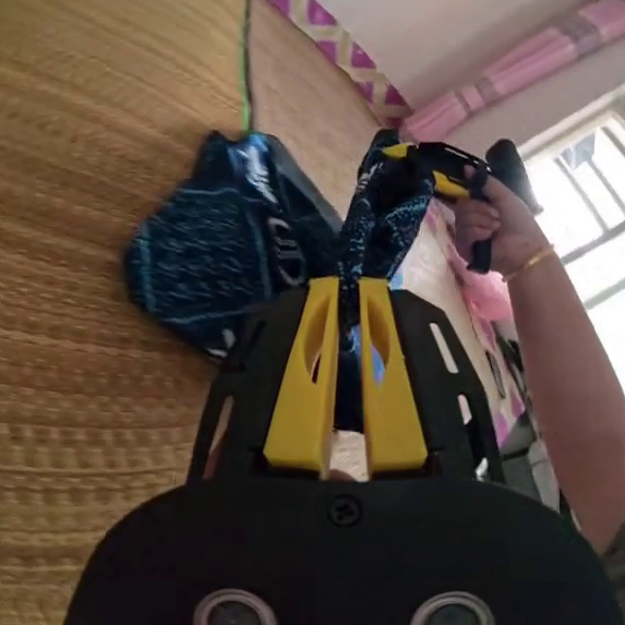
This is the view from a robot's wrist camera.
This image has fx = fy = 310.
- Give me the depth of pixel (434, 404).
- That's 7.2 cm.
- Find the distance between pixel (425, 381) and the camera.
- 7.8 cm.
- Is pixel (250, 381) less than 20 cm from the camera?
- yes
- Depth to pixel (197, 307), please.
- 21.1 cm or so.
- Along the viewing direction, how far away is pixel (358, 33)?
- Pixel (358, 33) sits about 116.0 cm away.
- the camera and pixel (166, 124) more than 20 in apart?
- no
